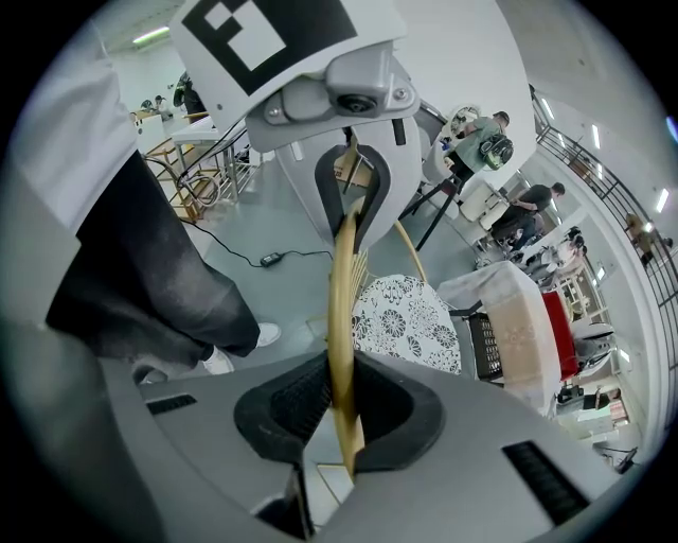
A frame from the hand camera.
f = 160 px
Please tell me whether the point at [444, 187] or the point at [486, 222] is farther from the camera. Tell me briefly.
The point at [486, 222], by depth.
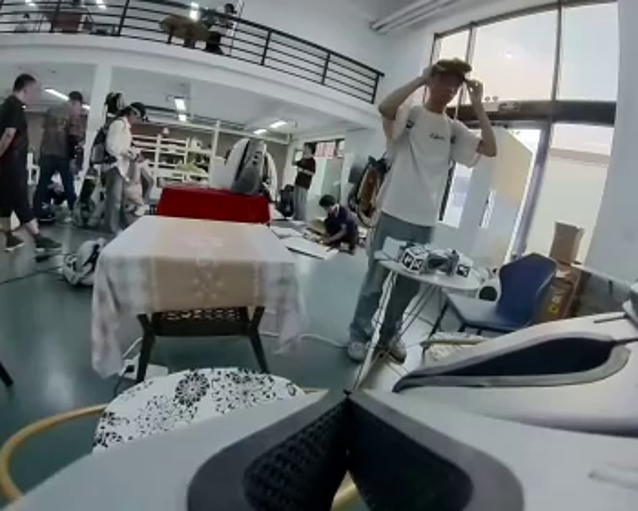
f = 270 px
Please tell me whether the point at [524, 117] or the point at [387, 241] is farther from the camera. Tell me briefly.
The point at [524, 117], by depth.
